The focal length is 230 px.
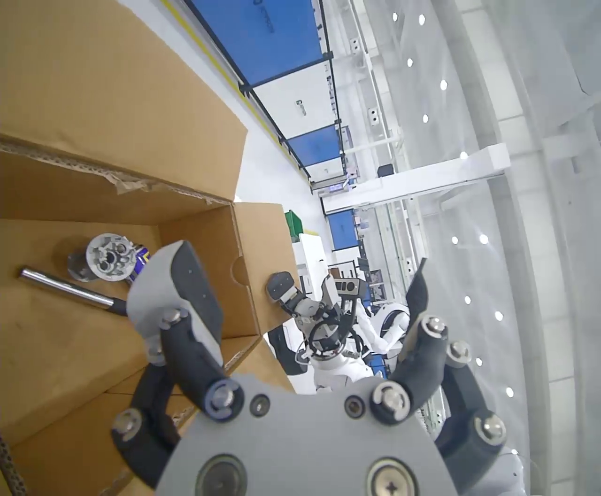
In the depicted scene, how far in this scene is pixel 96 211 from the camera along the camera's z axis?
251 millimetres

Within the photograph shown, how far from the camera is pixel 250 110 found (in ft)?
9.269

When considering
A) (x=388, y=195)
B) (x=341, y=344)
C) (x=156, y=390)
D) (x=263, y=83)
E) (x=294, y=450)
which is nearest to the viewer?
(x=294, y=450)

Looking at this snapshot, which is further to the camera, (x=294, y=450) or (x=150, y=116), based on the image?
(x=150, y=116)

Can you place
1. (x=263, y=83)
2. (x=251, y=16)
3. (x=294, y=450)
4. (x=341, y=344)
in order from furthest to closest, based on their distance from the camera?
(x=263, y=83) → (x=251, y=16) → (x=341, y=344) → (x=294, y=450)

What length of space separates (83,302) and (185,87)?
10.96 inches

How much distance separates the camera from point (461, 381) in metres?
0.074

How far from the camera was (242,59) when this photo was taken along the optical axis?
7.377 ft

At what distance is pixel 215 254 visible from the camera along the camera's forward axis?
0.379 metres

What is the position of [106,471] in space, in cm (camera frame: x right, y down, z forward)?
(-14.4, 16.0, 14.1)

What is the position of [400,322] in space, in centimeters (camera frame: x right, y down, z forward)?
(72.7, 58.2, 172.9)

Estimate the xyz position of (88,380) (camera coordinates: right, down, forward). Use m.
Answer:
(-0.263, 0.159, 0.249)

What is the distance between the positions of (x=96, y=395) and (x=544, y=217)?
17.749 feet

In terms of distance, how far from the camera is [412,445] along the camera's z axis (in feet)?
0.165

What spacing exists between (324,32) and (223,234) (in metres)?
2.799

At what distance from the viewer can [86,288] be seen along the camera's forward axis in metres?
0.268

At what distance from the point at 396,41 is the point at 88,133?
24.776ft

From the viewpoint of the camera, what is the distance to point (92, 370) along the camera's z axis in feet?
0.841

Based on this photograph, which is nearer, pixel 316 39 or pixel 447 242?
pixel 316 39

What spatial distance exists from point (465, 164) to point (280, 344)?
4.714 metres

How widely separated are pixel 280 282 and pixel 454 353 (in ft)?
1.121

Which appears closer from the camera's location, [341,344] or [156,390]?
[156,390]

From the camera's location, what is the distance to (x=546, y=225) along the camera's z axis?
11.498 ft
